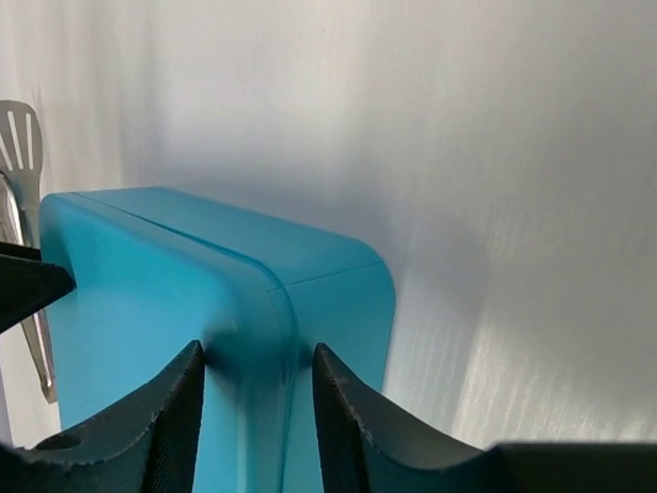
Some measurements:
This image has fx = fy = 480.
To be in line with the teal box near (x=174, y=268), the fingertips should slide 2.7 centimetres left.
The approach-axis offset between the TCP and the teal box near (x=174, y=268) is 2.2 centimetres.
